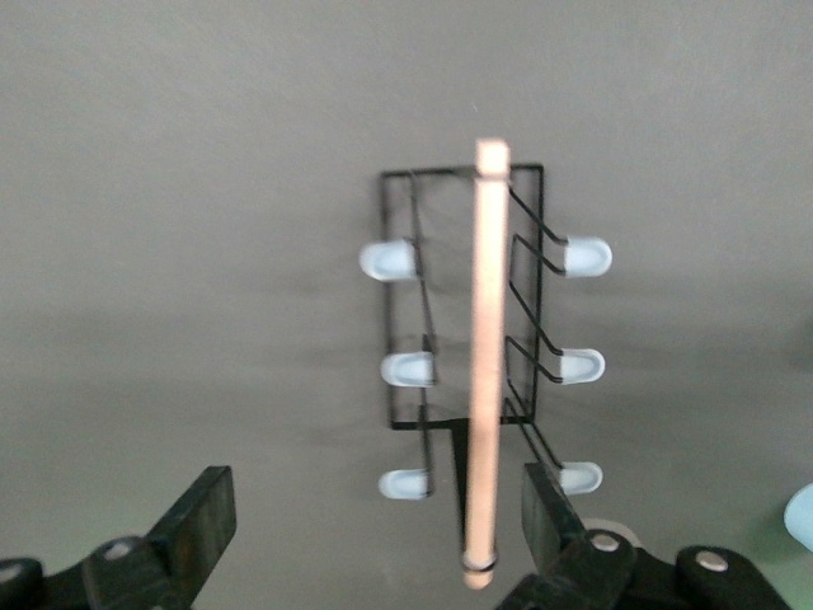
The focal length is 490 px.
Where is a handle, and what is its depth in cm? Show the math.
Position in the image: (488, 356)
Opposite edges: (472, 363), (502, 364)
Size in the image = √((502 − 472)² + (364 − 363)²) = 30 px
Actual size ≈ 1.5 cm
Distance from the camera = focal length × actual size / size in the image = 490 × 1.5 / 30 = 24.5 cm
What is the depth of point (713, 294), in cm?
42.7
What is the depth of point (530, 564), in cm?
50.1
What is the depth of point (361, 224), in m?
0.41
